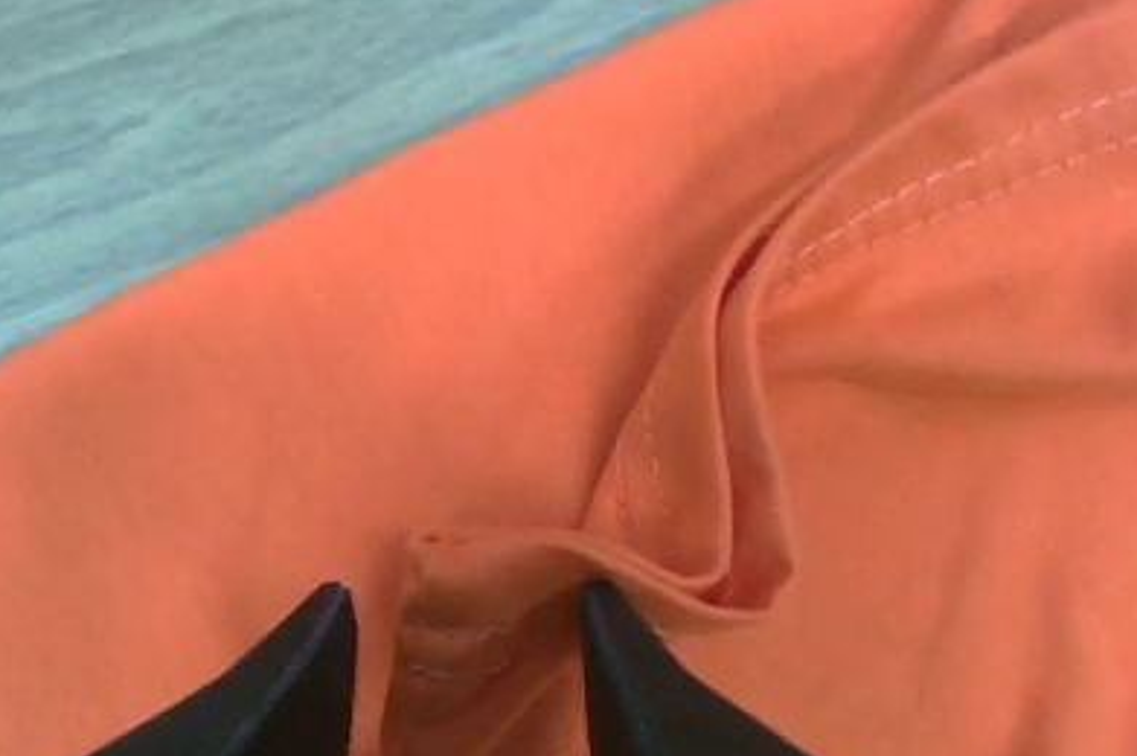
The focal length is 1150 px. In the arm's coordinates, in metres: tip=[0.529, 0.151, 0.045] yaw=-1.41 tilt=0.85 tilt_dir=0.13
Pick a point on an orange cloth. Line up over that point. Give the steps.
Orange cloth: pixel (937, 318)
Spot straight below the gripper: (466, 608)
Error right in the image ≈ 0.066 m
Error up in the image ≈ 0.038 m
Image right, in the arm's axes = (cos(yaw), sin(yaw)) = (cos(-1.41), sin(-1.41)) = (0.160, -0.987)
Image up, in the arm's axes = (-sin(yaw), cos(yaw)) = (0.987, 0.160)
Move = error right × image right + error up × image up = 0.066 × (0.160, -0.987) + 0.038 × (0.987, 0.160) = (0.048, -0.059) m
Goal = tip + move = (0.529, 0.151) + (0.048, -0.059) = (0.577, 0.092) m
Length of the move = √(0.048² + (-0.059)²) = 0.076 m
Lined up to begin with (within 0.02 m)? 0.076 ≥ 0.02, so no
